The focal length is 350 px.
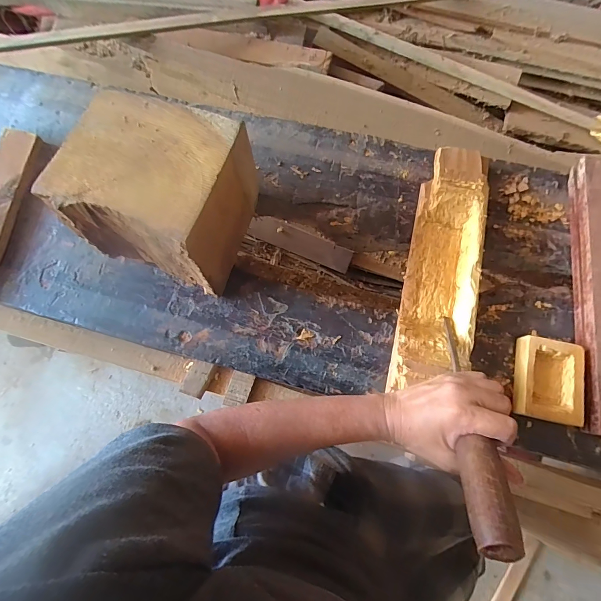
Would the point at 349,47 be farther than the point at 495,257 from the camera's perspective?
Yes

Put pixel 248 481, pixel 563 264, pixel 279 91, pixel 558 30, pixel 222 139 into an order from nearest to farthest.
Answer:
pixel 222 139
pixel 248 481
pixel 563 264
pixel 279 91
pixel 558 30

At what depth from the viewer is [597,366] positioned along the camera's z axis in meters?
0.413

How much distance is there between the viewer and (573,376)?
1.368 ft

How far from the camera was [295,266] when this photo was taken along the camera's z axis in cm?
100.2

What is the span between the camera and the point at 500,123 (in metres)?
1.091

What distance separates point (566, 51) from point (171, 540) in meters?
1.513

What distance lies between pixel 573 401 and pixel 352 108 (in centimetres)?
76.6

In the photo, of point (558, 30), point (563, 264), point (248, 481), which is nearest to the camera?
point (248, 481)

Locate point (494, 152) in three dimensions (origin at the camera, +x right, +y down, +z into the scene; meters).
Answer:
(0.471, -0.360, 0.854)

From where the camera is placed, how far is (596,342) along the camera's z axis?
16.49 inches

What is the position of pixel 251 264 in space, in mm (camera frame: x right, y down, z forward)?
(-97, -71, 694)

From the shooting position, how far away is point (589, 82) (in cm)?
109.0

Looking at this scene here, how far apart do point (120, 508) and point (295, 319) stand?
1.056 ft

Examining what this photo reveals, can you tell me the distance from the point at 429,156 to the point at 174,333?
0.452 m

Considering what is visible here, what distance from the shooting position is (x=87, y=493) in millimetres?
180

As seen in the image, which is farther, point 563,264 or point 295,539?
point 563,264

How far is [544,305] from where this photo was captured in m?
0.466

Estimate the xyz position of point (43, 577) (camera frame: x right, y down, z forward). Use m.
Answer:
(-0.094, 0.101, 0.128)

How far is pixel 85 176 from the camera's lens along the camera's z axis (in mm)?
376

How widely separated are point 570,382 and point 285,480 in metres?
0.363

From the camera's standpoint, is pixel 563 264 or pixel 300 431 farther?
pixel 563 264

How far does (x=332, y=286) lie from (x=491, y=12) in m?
1.039
